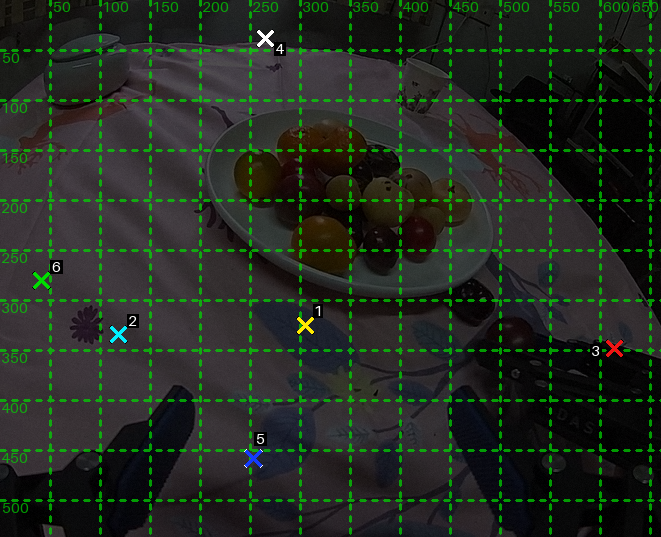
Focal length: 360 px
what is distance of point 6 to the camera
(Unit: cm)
19.2 cm.

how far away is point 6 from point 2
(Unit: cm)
8.3 cm.

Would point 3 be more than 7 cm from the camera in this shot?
Yes.

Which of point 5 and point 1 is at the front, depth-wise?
Point 5.

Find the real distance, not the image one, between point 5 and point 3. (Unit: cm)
23.8 cm.

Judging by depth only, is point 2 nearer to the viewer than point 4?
Yes.

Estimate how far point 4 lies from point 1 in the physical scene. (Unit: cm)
111.3 cm.

